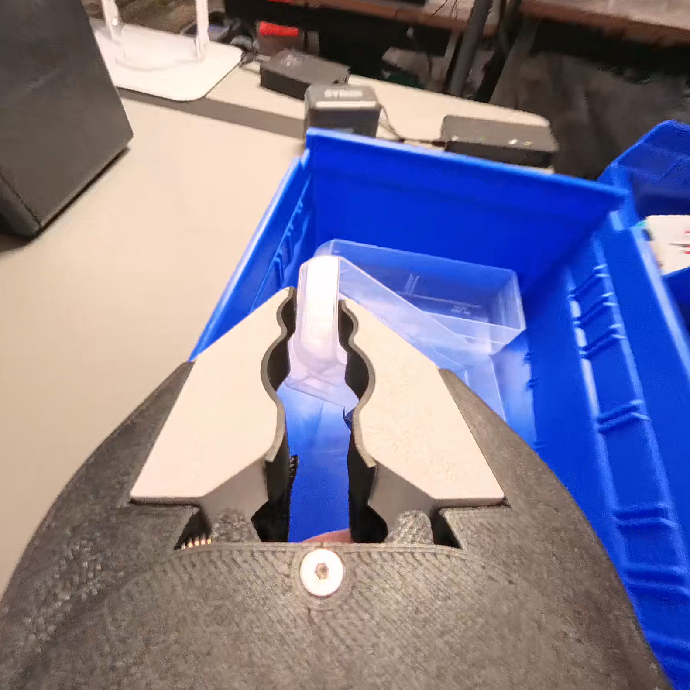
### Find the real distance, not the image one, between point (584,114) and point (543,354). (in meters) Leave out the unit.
2.991

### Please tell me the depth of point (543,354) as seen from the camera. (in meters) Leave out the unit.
0.263

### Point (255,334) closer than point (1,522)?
yep

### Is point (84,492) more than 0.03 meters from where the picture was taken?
yep

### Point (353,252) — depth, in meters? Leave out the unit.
0.274

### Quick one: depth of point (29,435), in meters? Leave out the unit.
0.210

